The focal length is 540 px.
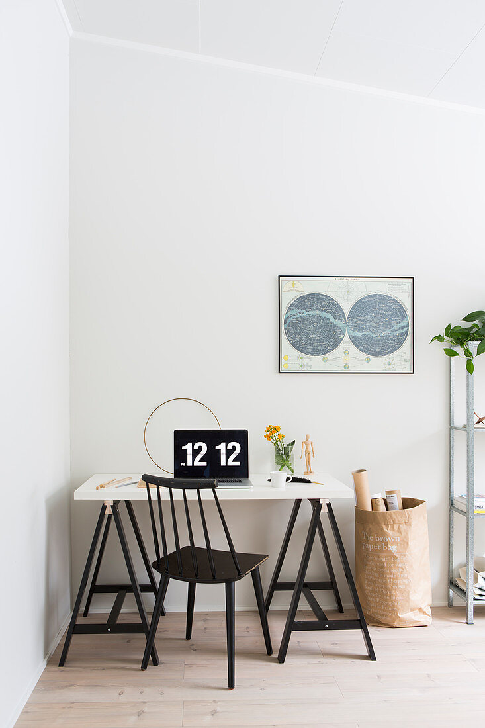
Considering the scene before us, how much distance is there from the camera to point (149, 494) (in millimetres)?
2287

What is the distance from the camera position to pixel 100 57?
2.81m

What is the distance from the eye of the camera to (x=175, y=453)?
254 cm

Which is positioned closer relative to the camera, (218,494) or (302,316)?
(218,494)

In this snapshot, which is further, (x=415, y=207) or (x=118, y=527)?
(x=415, y=207)

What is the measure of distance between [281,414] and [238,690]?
4.19ft

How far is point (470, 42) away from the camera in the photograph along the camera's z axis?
8.21ft

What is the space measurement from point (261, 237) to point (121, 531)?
1.62 m

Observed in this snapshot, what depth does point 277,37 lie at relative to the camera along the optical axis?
262 cm

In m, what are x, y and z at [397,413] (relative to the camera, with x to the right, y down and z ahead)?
(0.84, 0.27, 2.91)

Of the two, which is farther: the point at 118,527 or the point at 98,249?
the point at 98,249

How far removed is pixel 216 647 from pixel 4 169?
7.07 ft

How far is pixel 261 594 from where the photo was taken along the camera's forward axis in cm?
229

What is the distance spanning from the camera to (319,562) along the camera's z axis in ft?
9.44

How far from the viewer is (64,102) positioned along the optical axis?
8.90 feet

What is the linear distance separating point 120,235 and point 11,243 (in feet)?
3.02

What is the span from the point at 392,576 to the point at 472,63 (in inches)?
98.7

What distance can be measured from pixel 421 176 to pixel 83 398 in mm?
2169

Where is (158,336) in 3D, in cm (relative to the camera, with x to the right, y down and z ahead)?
(-44, -14, 282)

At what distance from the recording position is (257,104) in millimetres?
2883

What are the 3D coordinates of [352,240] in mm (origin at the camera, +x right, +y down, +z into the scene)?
(595, -664, 2904)
